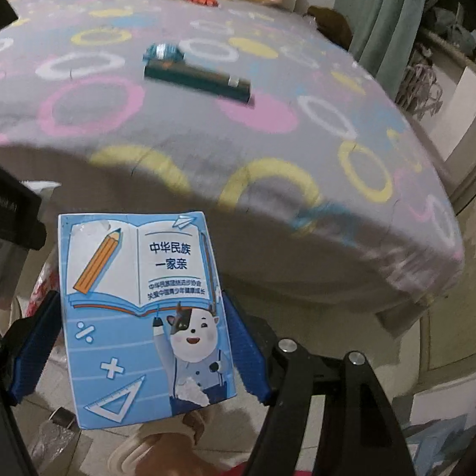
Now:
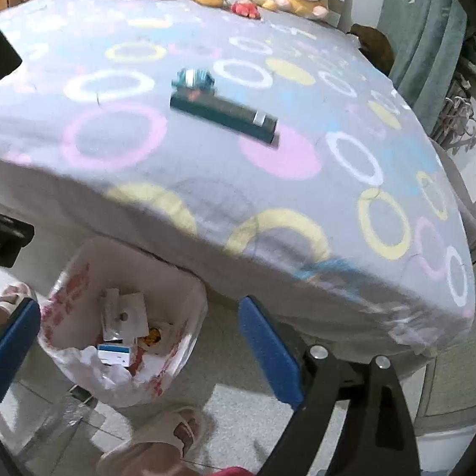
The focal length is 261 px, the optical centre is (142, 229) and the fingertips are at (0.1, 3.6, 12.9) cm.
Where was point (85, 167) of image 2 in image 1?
[65, 136]
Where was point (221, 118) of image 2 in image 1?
[196, 83]
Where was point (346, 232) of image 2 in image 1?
[333, 178]
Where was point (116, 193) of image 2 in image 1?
[101, 156]
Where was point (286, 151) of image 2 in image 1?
[263, 110]
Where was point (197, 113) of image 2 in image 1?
[172, 80]
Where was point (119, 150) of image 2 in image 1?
[99, 117]
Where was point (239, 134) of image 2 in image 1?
[215, 96]
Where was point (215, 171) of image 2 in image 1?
[198, 129]
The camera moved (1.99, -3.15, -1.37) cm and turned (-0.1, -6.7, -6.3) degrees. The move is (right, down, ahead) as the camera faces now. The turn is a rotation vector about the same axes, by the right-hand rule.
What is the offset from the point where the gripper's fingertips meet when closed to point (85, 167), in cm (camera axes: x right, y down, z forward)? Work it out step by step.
In image 1: (65, 136)
Lens distortion: too large to triangulate
Depth by eye ≈ 23.4 cm
Right of the camera ≈ -5.4 cm
Down from the camera ≈ -5.7 cm
Offset = (right, down, depth) - fingertips = (-5.4, -5.7, 23.4) - (0.1, 3.6, 12.9) = (-5.5, -9.3, 10.5) cm
Between the fingers? no
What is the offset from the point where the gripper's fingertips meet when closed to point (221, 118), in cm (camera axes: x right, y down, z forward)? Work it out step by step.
In image 1: (196, 83)
Lens distortion: too large to triangulate
Depth by eye ≈ 24.7 cm
Right of the camera ≈ 8.2 cm
Down from the camera ≈ -11.6 cm
Offset = (right, down, depth) - fingertips = (8.2, -11.6, 24.7) - (0.1, 3.6, 12.9) = (8.1, -15.2, 11.8) cm
Between the fingers? no
